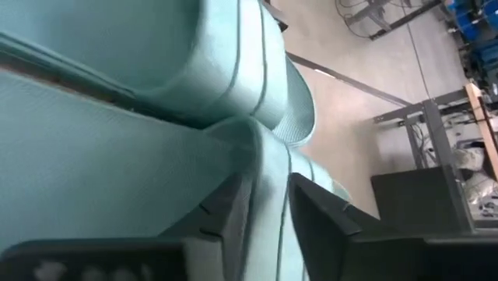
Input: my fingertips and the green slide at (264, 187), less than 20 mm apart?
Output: Yes.
